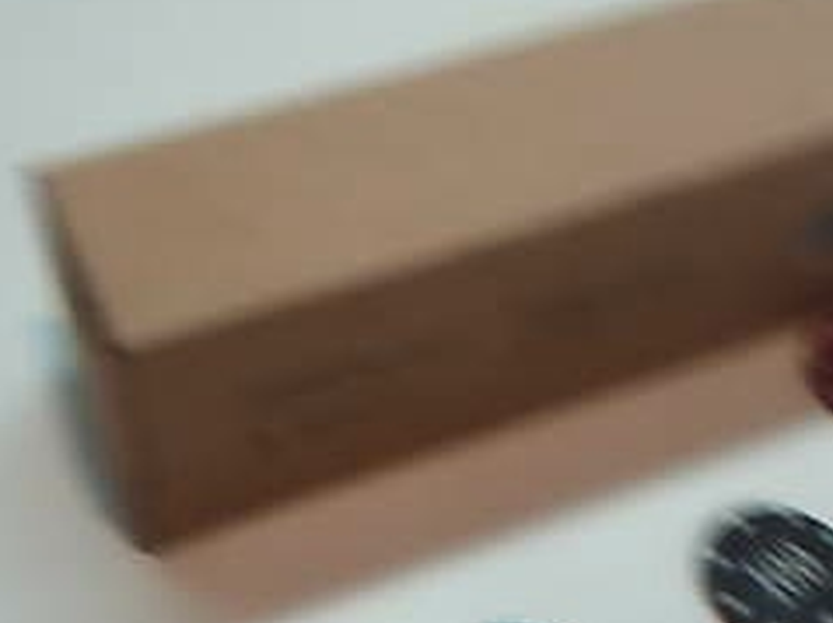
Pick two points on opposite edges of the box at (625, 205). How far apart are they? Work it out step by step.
True span ≈ 8.9 cm
Edges: (577, 28), (668, 362)
Apparent span = sqrt((668 - 577)^2 + (362 - 28)^2) = 346 px
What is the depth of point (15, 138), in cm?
47.5
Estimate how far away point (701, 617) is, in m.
0.362
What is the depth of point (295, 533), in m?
0.377
